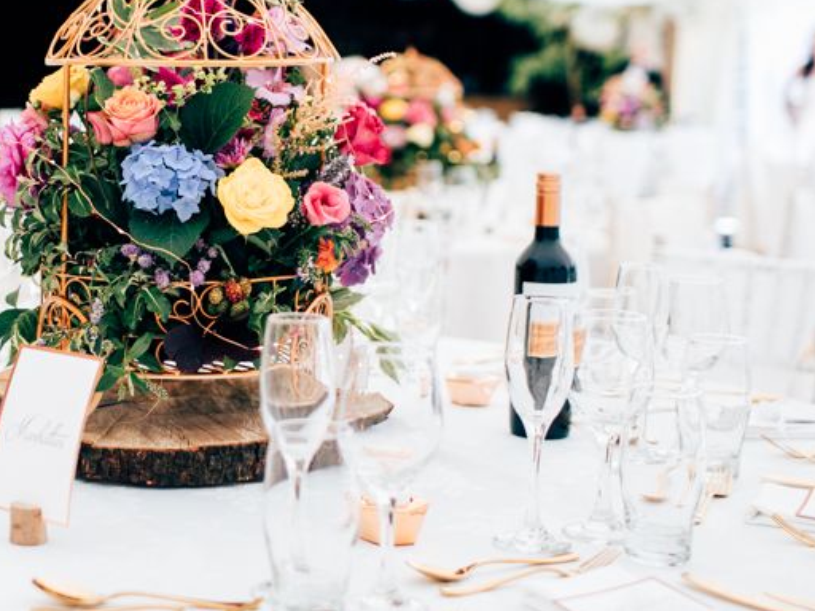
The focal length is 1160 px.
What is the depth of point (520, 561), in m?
1.201
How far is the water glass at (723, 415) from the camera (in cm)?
140.5
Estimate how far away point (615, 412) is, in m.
1.353
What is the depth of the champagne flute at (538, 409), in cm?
131.2
